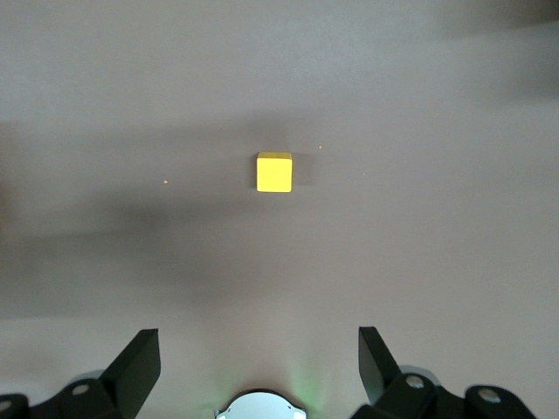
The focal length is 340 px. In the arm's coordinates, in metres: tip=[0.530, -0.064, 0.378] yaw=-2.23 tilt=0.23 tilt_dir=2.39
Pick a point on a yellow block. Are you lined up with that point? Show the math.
Yellow block: at (274, 166)
Where the gripper would land: (276, 171)
Error right in the picture ≈ -0.002 m
Error up in the picture ≈ 0.007 m
Picture right, in the arm's axes = (cos(yaw), sin(yaw)) = (cos(-2.23), sin(-2.23)) = (-0.612, -0.790)
Picture up, in the arm's axes = (-sin(yaw), cos(yaw)) = (0.790, -0.612)
Move = error right × picture right + error up × picture up = -0.002 × (-0.612, -0.790) + 0.007 × (0.790, -0.612) = (0.007, -0.003) m
Goal = tip + move = (0.530, -0.064) + (0.007, -0.003) = (0.537, -0.067) m
Length of the move = √(0.007² + (-0.003)²) = 0.008 m
Lined up (within 0.02 m)? 0.008 < 0.02, so yes
